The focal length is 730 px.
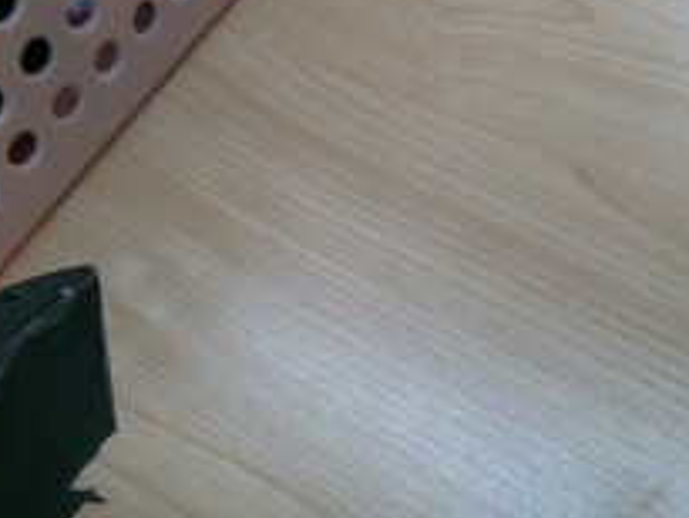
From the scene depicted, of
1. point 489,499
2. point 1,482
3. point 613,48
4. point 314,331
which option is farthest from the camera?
point 613,48

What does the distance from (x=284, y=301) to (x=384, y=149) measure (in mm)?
47

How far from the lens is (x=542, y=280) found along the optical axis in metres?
0.16

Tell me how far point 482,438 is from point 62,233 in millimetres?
114

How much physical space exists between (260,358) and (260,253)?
0.03 metres

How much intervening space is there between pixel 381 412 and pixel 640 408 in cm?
5.4

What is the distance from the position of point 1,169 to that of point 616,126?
0.479 feet

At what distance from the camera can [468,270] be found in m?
0.17

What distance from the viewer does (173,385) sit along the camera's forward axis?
164 millimetres

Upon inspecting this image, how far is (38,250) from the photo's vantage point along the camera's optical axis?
0.18m

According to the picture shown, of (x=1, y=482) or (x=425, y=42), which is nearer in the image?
(x=1, y=482)

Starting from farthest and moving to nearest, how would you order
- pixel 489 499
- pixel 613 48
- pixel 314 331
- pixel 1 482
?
pixel 613 48 → pixel 314 331 → pixel 489 499 → pixel 1 482

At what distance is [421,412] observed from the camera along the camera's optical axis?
15.4 cm

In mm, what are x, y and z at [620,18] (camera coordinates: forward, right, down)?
(196, 76, -66)

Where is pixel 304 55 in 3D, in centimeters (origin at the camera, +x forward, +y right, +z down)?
(20.4, -1.1, -5.7)

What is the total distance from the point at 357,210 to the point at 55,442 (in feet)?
0.36

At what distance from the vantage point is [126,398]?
16.4 centimetres

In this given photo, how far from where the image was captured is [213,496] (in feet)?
0.50

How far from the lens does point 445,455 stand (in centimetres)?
14.9

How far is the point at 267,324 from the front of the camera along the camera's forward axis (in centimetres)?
16.8

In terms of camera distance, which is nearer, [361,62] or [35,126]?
[35,126]

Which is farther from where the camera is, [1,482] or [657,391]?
[657,391]

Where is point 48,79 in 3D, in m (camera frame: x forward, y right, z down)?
(0.167, -0.066, -0.040)
